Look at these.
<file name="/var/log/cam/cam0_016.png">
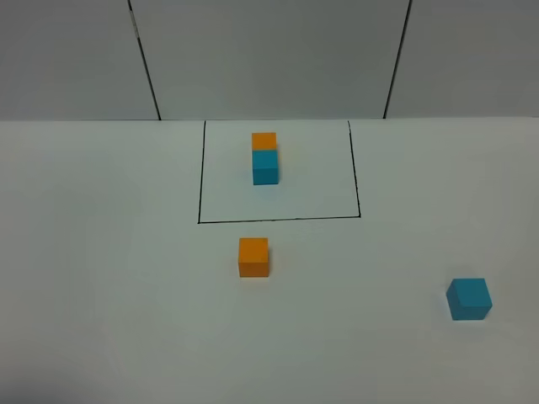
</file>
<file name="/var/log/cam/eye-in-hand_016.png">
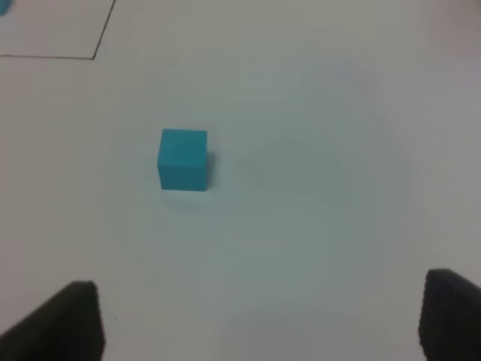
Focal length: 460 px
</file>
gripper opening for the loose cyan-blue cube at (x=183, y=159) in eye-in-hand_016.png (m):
0.04
